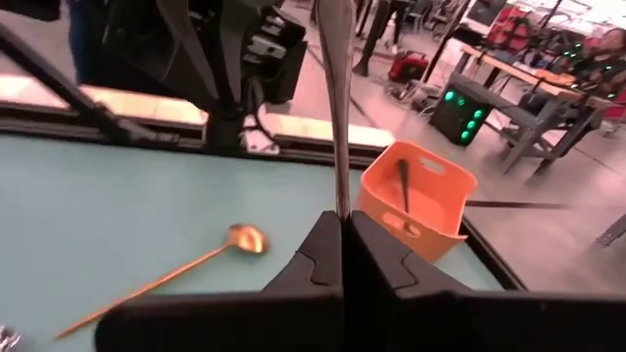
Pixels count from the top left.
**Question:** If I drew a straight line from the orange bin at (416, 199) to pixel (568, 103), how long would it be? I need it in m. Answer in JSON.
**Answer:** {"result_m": 2.80}

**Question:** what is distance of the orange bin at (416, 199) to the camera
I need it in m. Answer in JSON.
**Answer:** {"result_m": 0.54}

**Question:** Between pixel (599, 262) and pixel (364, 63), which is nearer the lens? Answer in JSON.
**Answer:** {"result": "pixel (599, 262)"}

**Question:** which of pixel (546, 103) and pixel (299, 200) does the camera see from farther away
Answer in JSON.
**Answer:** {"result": "pixel (546, 103)"}

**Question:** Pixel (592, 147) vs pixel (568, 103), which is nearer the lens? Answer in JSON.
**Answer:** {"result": "pixel (568, 103)"}

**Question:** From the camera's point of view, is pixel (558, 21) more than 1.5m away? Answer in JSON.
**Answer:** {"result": true}

